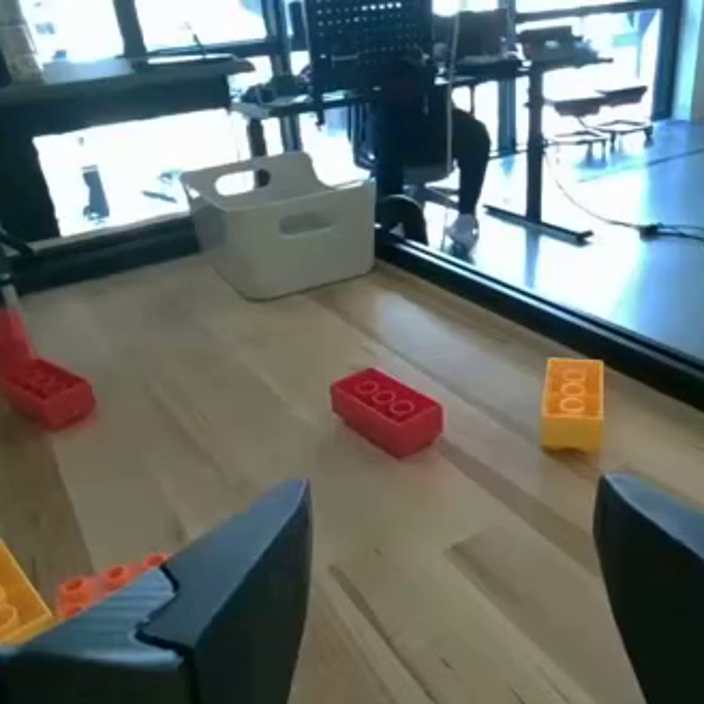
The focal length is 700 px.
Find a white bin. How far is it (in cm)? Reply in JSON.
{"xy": [285, 234], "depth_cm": 56.9}
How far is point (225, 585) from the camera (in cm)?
7.1
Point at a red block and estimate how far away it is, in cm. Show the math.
Pixel: (379, 407)
Edge pixels: (368, 439), (402, 384)
Apparent size = sqrt((402 - 368)^2 + (439 - 384)^2) = 65 px
True size: about 3.6 cm
Distance from the camera = focal length * true size / apparent size = 700 * 3.6 / 65 = 38.8 cm
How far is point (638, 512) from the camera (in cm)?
9.0
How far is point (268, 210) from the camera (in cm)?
55.2
